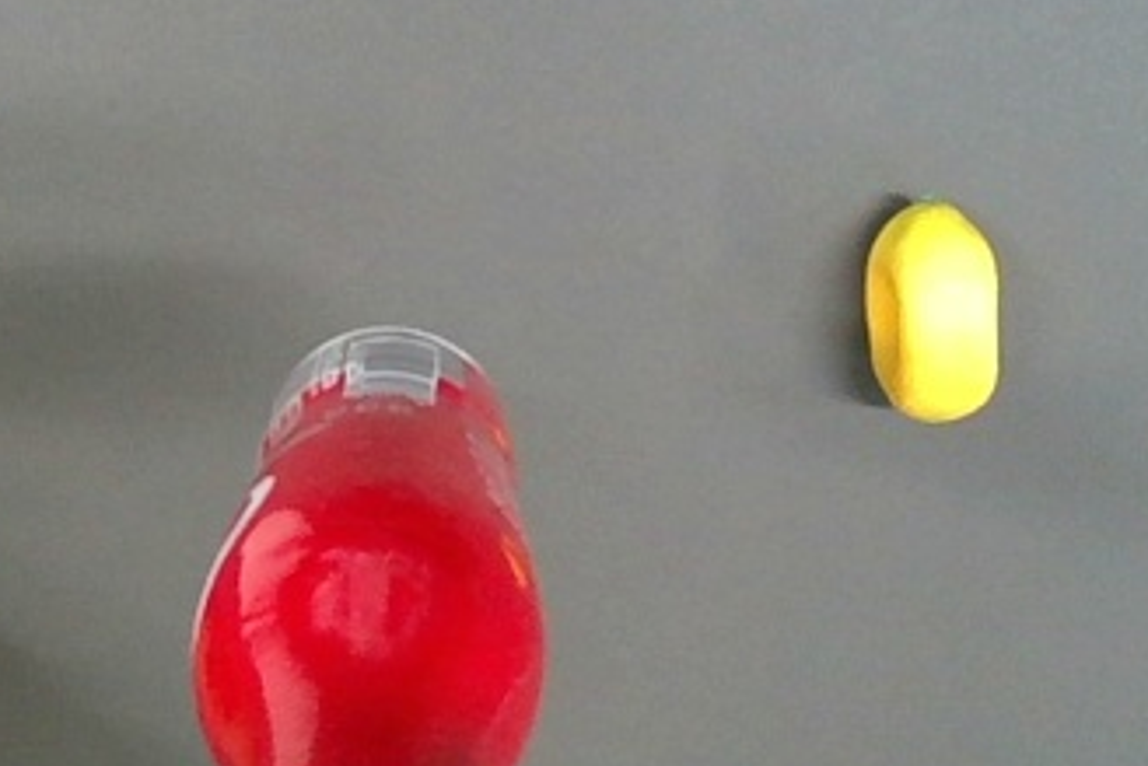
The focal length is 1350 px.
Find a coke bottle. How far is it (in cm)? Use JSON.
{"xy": [369, 634], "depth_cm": 16.6}
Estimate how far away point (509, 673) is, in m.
0.176
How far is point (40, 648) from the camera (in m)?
0.626
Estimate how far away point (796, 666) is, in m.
0.615
